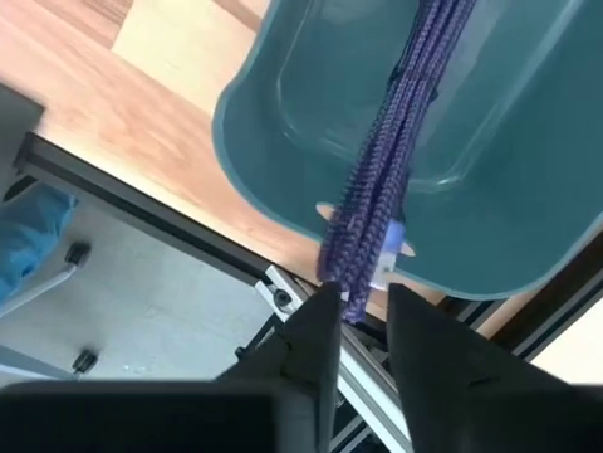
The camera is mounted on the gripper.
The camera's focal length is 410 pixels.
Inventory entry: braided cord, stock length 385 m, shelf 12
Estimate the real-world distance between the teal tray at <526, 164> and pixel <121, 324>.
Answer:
107.0 cm
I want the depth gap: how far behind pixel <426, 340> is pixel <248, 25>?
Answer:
11.5 cm
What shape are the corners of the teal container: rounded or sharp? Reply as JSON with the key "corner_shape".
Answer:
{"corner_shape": "rounded"}
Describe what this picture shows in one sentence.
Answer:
A bundle of purple braided cord hangs near dark gripper fingers, over a teal tray on a wooden surface, with a grey floor visible to the left.
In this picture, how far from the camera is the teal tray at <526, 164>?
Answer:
19.2 cm
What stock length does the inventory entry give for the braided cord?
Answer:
385 m
